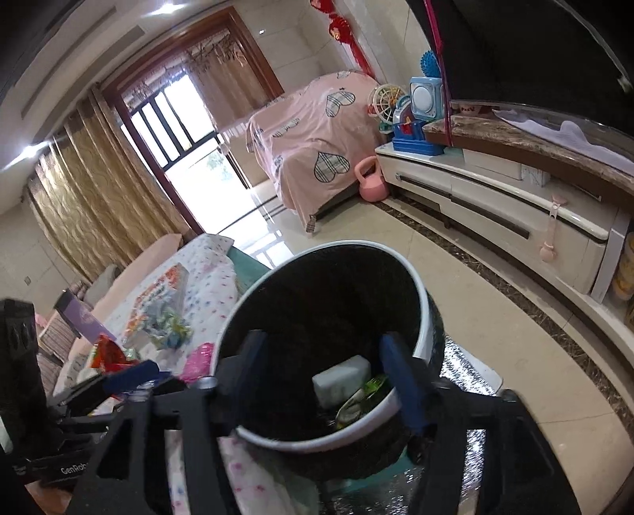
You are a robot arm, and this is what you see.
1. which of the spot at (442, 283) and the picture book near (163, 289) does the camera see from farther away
spot at (442, 283)
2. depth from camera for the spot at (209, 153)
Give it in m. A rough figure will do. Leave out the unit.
3.01
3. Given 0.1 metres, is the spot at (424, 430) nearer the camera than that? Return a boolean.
true
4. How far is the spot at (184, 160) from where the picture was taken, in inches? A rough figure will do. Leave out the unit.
116
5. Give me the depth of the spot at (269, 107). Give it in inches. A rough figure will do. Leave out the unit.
64
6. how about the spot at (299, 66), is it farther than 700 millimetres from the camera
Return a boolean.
true
